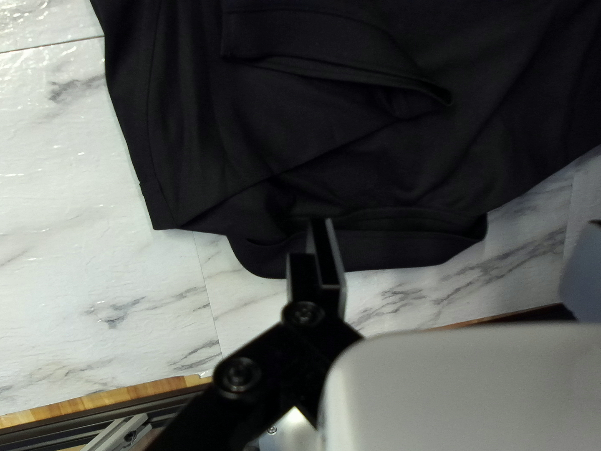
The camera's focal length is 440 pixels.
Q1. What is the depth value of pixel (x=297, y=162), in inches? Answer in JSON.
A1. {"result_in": 11.7}

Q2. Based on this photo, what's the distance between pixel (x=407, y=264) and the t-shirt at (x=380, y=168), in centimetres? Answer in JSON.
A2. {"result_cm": 7.7}

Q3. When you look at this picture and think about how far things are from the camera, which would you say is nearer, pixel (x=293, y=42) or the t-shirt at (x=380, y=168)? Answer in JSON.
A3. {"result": "pixel (x=293, y=42)"}

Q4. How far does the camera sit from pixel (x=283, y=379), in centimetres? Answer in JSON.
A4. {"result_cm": 9.8}

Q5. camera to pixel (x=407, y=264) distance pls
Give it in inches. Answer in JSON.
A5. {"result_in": 13.4}

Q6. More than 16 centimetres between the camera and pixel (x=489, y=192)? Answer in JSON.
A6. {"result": true}

